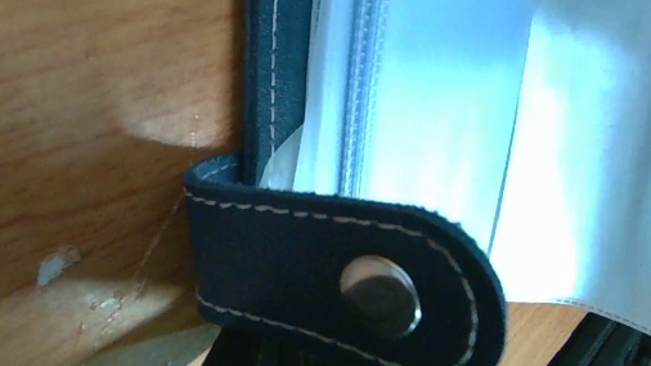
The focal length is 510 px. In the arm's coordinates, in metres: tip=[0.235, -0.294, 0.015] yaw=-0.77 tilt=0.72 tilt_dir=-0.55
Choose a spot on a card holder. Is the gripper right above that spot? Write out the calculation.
Card holder: at (272, 250)
Going straight down, the gripper lands at: (256, 296)
Offset right in the picture ≈ -0.014 m (measured in the arm's xy plane; from this camera angle, the point appears right of the landing spot)
Offset up in the picture ≈ 0.026 m
Picture right, in the arm's axes = (cos(yaw), sin(yaw)) = (cos(-0.77), sin(-0.77)) = (0.718, -0.696)
Picture up, in the arm's axes = (-sin(yaw), cos(yaw)) = (0.696, 0.718)
Move = offset right × picture right + offset up × picture up = -0.014 × (0.718, -0.696) + 0.026 × (0.696, 0.718) = (0.008, 0.028) m
Goal = tip + move = (0.235, -0.294) + (0.008, 0.028) = (0.243, -0.266) m
Distance to move = √(0.008² + 0.028²) = 0.029 m
Lined up (within 0.02 m)? 0.029 ≥ 0.02, so no
